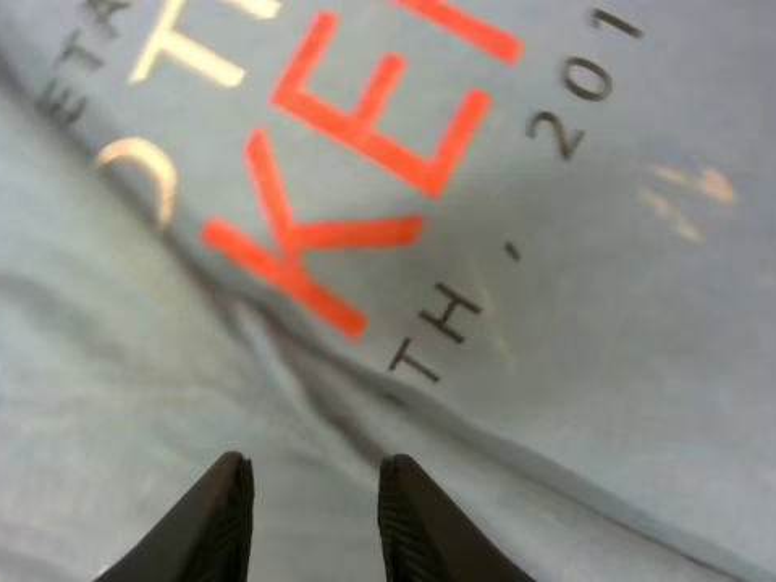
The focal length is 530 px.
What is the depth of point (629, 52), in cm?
13.9
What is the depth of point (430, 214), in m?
0.148
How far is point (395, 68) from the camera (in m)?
0.150
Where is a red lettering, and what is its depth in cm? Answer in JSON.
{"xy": [348, 128], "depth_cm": 15.2}
